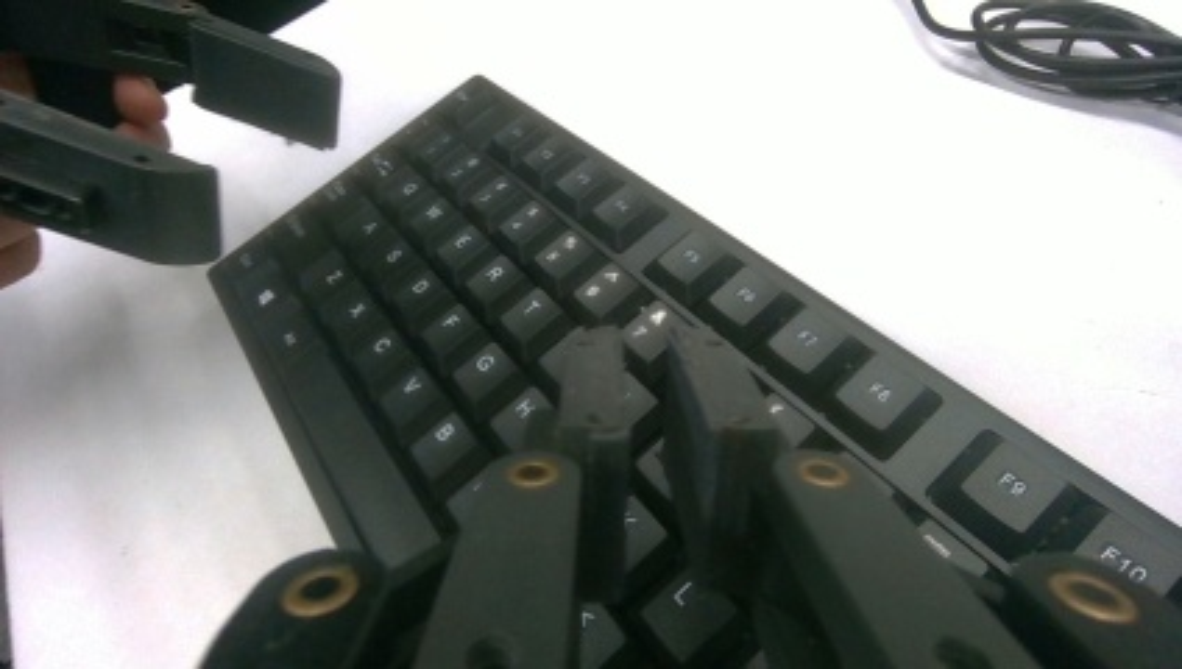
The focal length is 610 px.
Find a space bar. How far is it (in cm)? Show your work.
Location: (391, 522)
Opposite edges: (329, 474), (380, 445)
Size in pixels = sqrt((380 - 329)**2 + (474 - 445)**2) = 59 px
Real size ~ 1.5 cm
Distance = focal length * real size / size in pixels = 610 * 1.5 / 59 = 15.5 cm
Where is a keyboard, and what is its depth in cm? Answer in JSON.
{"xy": [486, 241], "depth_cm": 18.3}
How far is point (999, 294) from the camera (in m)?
0.158
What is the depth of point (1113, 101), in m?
0.184
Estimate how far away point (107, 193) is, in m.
0.116
